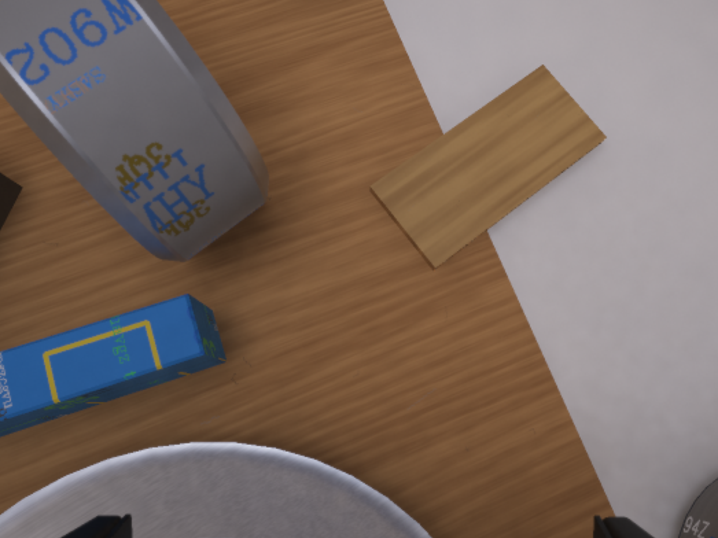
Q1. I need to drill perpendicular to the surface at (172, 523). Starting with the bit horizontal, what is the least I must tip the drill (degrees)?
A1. 67°

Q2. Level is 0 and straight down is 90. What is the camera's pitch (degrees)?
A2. 78°

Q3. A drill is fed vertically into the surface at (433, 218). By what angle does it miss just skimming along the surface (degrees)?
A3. 90°

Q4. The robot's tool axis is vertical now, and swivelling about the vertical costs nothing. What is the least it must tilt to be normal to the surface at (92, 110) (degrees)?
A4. 32°

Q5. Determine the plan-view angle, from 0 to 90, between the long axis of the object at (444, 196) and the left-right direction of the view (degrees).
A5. 37°

